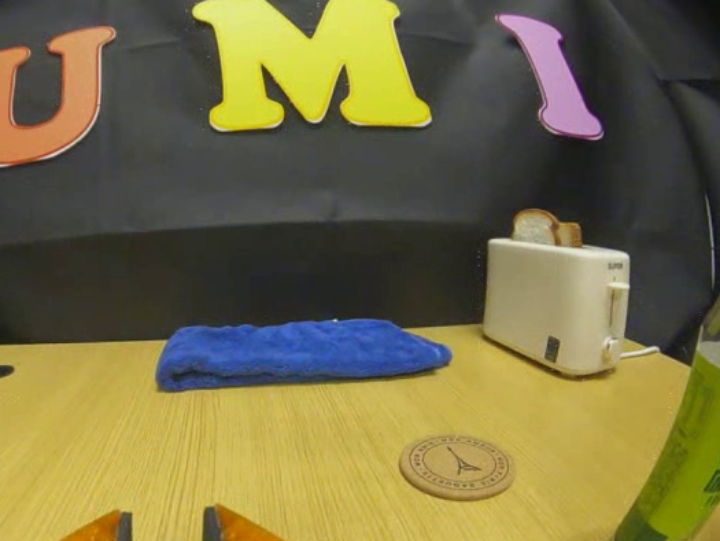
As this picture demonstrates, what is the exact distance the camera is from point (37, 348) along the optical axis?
505mm

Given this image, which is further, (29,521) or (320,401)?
(320,401)

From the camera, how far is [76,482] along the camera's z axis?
0.208 meters

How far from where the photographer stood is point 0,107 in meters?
0.492

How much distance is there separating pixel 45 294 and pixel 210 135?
1.206 ft

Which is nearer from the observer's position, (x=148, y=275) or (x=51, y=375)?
(x=51, y=375)

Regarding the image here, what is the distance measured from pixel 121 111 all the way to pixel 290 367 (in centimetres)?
47.7

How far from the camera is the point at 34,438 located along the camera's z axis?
0.252 meters

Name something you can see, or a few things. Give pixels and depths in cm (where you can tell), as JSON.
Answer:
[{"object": "folded blue towel", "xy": [299, 353], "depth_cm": 45.9}, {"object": "white toaster", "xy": [557, 304]}, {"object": "round coaster", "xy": [457, 467], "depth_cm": 27.1}]

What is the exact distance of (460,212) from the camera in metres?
0.653

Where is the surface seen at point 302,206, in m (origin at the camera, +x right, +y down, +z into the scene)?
(-0.075, -0.099, 0.601)

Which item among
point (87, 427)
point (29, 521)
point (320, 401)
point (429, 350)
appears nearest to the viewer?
point (29, 521)

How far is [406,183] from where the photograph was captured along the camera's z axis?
0.634m

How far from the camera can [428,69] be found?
640 mm

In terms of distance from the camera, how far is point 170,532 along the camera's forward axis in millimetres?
180

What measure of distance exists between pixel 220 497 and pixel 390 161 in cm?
54.0

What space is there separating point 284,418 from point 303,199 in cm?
35.5

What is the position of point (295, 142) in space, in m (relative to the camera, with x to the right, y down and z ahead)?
(-0.077, -0.206, 0.600)
